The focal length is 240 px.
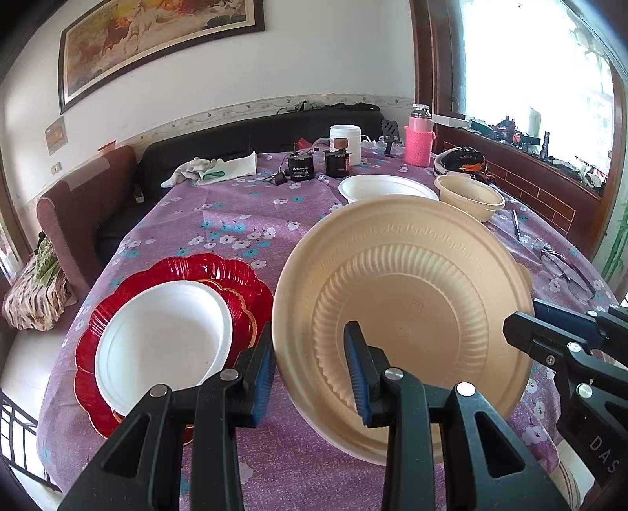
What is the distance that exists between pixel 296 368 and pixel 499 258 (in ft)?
0.437

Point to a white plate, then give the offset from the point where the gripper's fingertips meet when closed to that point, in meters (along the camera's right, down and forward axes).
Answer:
(161, 338), offset (-0.136, 0.032, 0.049)

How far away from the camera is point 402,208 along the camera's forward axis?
0.140 metres

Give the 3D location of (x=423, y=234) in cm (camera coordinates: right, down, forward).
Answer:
(7.2, -2.0, 14.5)

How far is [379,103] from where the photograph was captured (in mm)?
1593

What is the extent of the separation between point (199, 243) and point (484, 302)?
1.220ft

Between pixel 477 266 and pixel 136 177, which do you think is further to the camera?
pixel 136 177

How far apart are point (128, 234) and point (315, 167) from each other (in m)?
0.466

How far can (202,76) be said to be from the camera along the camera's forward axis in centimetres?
122.8

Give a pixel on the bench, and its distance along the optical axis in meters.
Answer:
(190, 154), 1.383 meters

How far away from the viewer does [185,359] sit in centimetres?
17.1

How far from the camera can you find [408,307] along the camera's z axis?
0.482ft

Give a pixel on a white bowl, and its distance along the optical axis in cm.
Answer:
(387, 188), 39.1 cm

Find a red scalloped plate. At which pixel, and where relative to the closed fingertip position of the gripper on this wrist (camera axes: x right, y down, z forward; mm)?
(118,299), offset (-210, 3, 66)

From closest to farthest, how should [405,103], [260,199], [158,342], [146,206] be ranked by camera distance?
[158,342], [260,199], [146,206], [405,103]

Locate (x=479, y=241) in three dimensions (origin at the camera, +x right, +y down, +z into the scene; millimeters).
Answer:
(105, -15, 126)

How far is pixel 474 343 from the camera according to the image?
124 mm

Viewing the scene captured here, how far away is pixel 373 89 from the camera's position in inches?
59.81

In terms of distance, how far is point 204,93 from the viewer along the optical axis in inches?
51.66

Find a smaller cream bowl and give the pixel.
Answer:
(469, 197)

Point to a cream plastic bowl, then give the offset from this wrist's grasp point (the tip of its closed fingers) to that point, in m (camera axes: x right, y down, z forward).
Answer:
(404, 315), offset (0.059, -0.002, 0.015)

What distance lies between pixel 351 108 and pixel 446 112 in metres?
0.702

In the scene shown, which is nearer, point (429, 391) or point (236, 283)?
point (429, 391)
